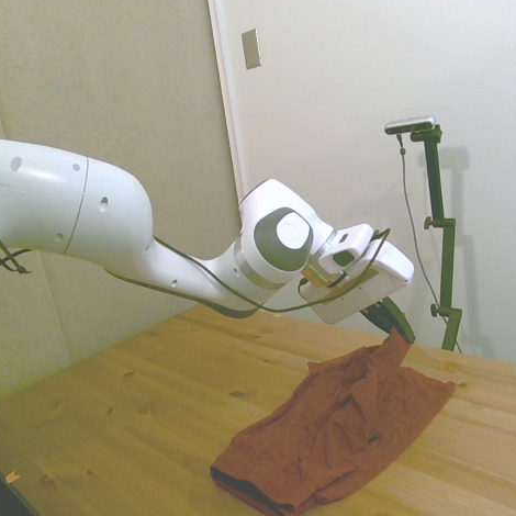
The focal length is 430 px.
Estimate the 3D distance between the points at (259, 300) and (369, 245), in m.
0.176
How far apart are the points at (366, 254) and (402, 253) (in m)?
0.057
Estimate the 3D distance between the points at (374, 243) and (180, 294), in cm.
28.5
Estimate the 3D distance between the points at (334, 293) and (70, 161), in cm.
43.2
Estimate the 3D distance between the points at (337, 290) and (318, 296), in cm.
4.3
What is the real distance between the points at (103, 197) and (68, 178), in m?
0.036
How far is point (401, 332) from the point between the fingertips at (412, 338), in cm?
2.8
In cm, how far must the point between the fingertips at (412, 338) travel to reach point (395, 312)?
5.8
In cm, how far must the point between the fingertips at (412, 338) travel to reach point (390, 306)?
7.2
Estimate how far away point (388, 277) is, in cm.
62.4
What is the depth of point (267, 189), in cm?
63.2
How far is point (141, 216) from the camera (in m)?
0.468
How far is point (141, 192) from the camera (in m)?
0.476
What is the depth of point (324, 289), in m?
0.704
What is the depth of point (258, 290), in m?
0.595
